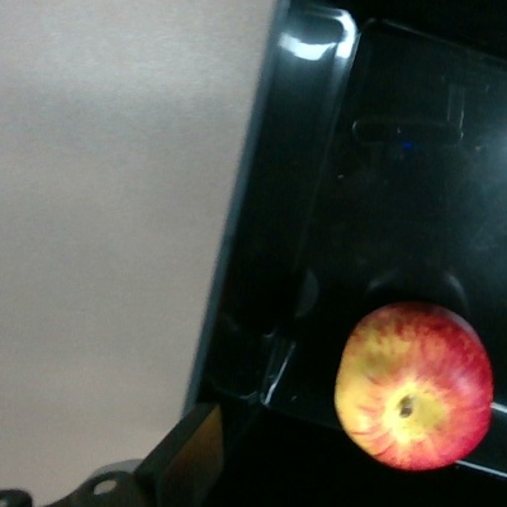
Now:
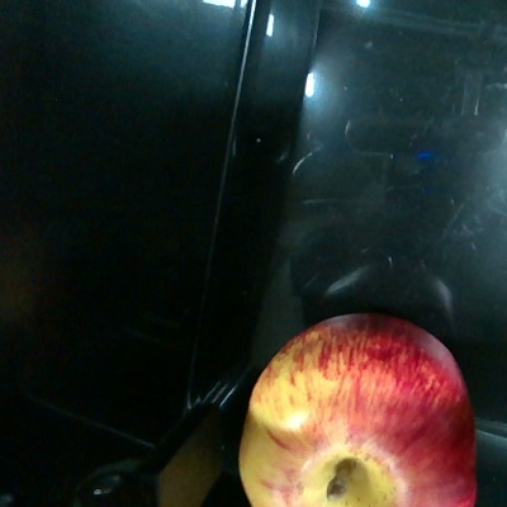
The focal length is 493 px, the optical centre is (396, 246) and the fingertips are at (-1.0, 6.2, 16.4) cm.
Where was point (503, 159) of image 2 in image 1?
out of view
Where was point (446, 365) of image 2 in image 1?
[474, 335]
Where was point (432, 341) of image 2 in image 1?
[462, 320]
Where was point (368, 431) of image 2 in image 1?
[429, 373]
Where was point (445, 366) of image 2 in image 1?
[473, 336]
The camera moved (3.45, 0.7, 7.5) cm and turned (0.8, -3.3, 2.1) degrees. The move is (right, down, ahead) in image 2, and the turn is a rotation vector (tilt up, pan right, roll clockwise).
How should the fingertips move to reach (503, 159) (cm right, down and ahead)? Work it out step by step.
In image 1: out of view, so can't triangulate
Depth by eye ~ 17.4 cm
Right of the camera = (x - centre x) * depth / focal length = (503 - 396) * 17.4 / 493 = 3.8 cm
Down from the camera = (y - centre y) * depth / focal length = (159 - 246) * 17.4 / 493 = -3.1 cm
Offset = (right, down, depth) - fingertips = (3.8, -3.1, 17.4) - (-1.0, 6.2, 16.4) = (4.8, -9.3, 1.0) cm
Between the fingers? no
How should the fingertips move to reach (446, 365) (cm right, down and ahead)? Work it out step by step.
In image 1: (474, 335)
Lens distortion: small
Without the rotation = (474, 335) rotated by (-0.8, 3.3, -2.1) degrees = (507, 340)
Disparity in x = 507 - 446 = 61 px
Pixels from centre = 507 - 396 = 111 px
Depth = (focal length * move right - pixels from centre * move ahead) / disparity = (493 * 3.45 - 111 * 7.5) / 61 = (1700.85 - 832.5) / 61 = 868.35 / 61 = 14.2 cm
Right of the camera = (x - centre x) * depth / focal length = (446 - 396) * 14.2 / 493 = 1.4 cm
Down from the camera = (y - centre y) * depth / focal length = (365 - 246) * 14.2 / 493 = 3.4 cm
Offset = (right, down, depth) - fingertips = (1.4, 3.4, 14.2) - (-1.0, 6.2, 16.4) = (2.4, -2.8, -2.2) cm
Between the fingers? no
